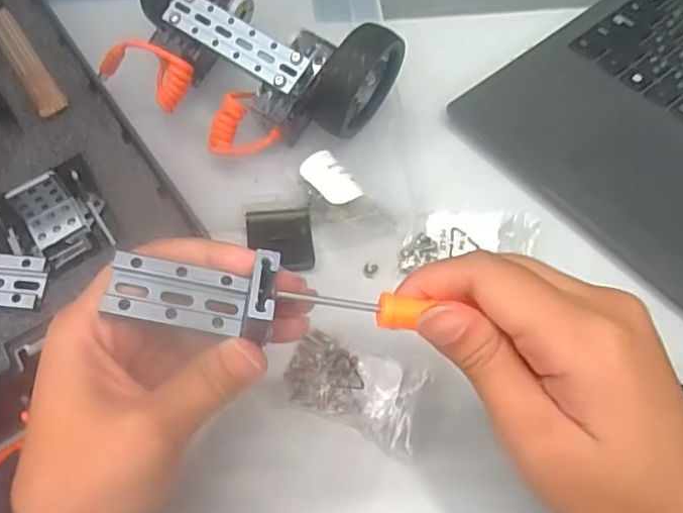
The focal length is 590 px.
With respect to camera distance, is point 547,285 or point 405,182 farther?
point 405,182

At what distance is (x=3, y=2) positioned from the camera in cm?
31.8

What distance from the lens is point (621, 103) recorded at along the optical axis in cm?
39.8

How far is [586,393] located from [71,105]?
259 mm

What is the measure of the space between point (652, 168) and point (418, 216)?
141 millimetres

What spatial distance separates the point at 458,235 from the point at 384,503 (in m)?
0.154

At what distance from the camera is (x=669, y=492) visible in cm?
18.6

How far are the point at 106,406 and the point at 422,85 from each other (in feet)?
0.974

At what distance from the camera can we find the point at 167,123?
0.382 m

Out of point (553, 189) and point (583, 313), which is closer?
point (583, 313)

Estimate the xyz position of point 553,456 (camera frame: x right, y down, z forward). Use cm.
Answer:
(6.3, 6.1, 18.8)

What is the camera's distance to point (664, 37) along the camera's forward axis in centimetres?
42.4

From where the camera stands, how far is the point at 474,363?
0.200 m

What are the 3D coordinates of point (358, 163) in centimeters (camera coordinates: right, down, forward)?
(0.9, -5.8, 37.2)

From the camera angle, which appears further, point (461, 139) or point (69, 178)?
point (461, 139)

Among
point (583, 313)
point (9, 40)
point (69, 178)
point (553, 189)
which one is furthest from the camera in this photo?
point (553, 189)

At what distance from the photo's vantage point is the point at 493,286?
0.197m

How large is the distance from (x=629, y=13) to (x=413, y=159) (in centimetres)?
19.3

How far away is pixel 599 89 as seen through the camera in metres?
0.403

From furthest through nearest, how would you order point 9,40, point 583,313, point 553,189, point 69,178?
point 553,189 → point 9,40 → point 69,178 → point 583,313

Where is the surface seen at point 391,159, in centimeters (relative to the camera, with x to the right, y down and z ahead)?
(3.0, -6.1, 37.6)

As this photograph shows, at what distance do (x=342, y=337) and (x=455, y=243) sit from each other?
0.087 m

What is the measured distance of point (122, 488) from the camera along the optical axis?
178 mm
